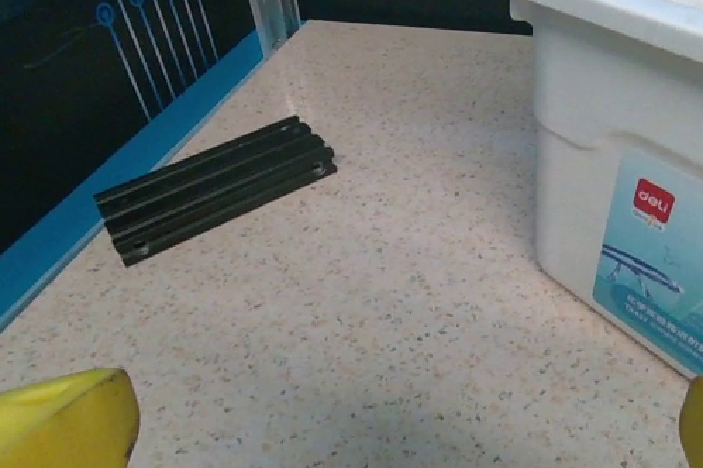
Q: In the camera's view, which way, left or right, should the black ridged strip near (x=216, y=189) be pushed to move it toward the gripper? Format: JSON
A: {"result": "right"}
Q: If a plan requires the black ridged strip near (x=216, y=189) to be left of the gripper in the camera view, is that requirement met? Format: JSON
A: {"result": "yes"}
